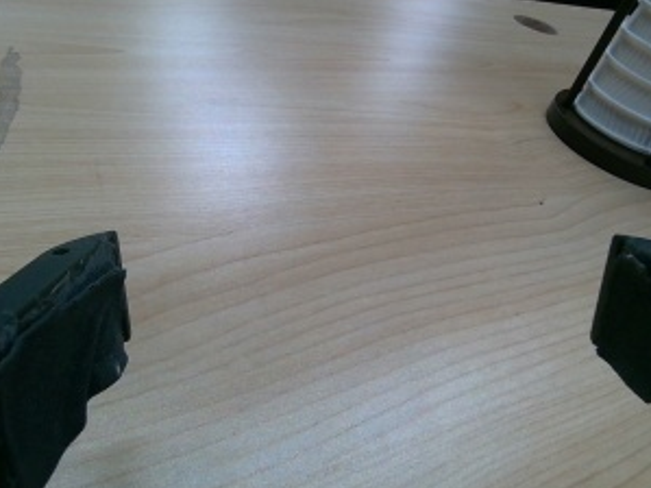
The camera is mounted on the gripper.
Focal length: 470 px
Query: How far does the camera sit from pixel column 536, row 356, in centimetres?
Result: 16.5 cm
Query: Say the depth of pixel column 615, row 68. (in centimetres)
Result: 27.9 cm
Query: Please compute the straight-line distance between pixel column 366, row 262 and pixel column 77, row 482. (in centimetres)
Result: 11.3 cm
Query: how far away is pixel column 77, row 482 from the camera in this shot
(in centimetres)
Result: 10.4 cm
